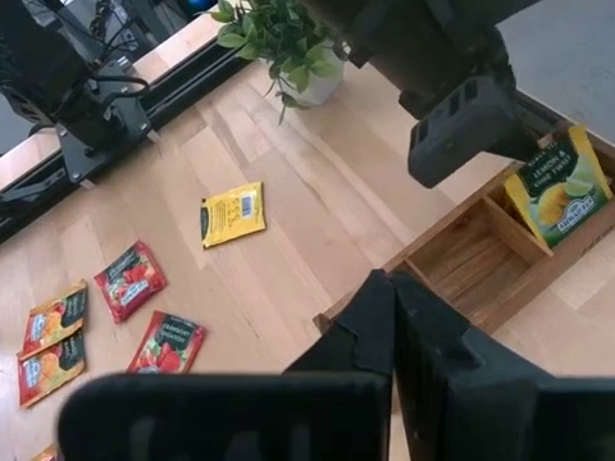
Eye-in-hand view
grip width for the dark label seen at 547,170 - 25 mm.
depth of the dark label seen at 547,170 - 303 mm.
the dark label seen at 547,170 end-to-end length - 46 mm.
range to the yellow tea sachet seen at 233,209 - 449 mm.
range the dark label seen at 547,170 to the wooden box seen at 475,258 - 87 mm.
